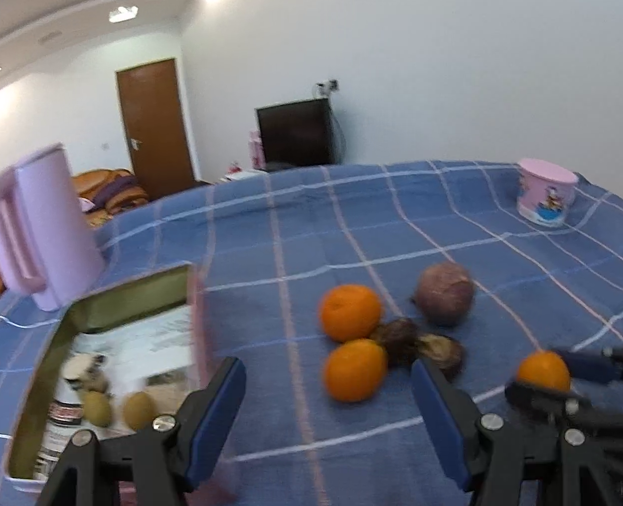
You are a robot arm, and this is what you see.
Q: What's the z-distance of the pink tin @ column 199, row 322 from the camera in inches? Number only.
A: 7.6
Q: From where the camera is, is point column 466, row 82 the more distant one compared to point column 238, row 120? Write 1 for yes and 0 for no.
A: 0
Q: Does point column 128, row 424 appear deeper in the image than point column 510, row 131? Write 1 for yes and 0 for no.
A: 0
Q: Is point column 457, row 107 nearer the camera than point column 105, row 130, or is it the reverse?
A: point column 457, row 107
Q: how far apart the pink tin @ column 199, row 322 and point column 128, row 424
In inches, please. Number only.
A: 3.4
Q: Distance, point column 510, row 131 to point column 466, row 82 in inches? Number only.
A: 10.5
